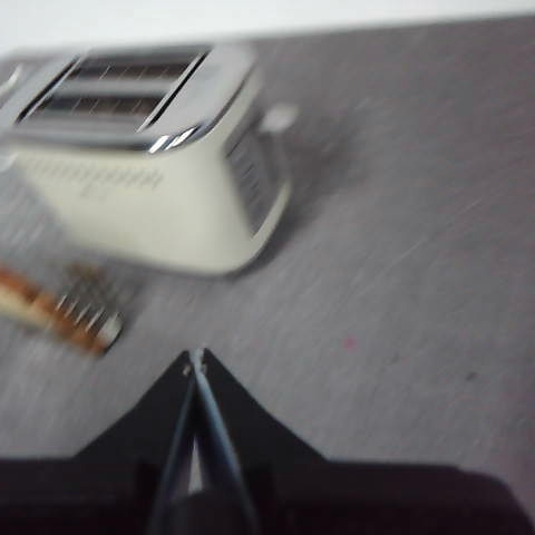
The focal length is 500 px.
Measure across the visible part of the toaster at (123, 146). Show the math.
Real size ~ 20.8 cm
Edges: (122, 49), (125, 258)
Size in pixels = sqrt((125 - 122)**2 + (258 - 49)**2) = 209 px
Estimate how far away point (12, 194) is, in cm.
72.8
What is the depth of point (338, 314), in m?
0.44
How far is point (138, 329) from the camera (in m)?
0.50
